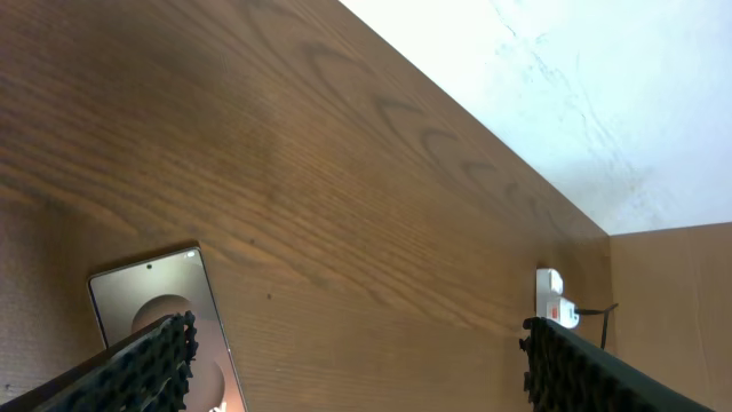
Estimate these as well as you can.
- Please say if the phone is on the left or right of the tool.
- Left.
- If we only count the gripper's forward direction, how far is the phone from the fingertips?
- About 0.15 m.
